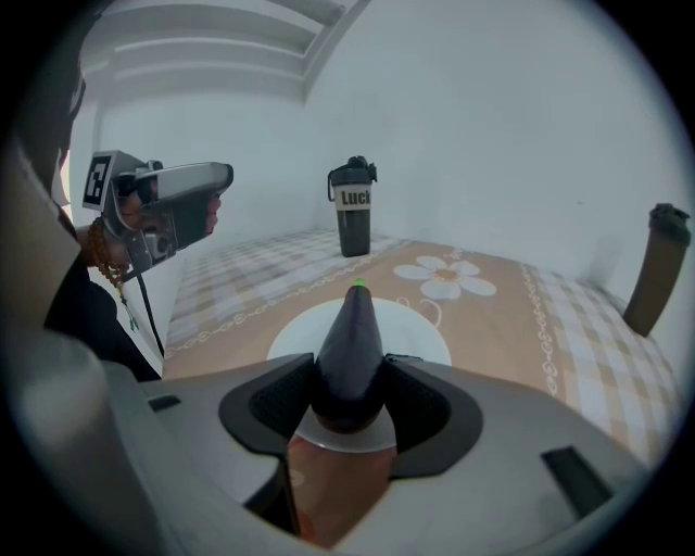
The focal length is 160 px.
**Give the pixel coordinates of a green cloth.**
I can't find the green cloth in this picture.

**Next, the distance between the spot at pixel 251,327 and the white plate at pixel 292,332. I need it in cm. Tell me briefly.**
About 6.6 centimetres apart.

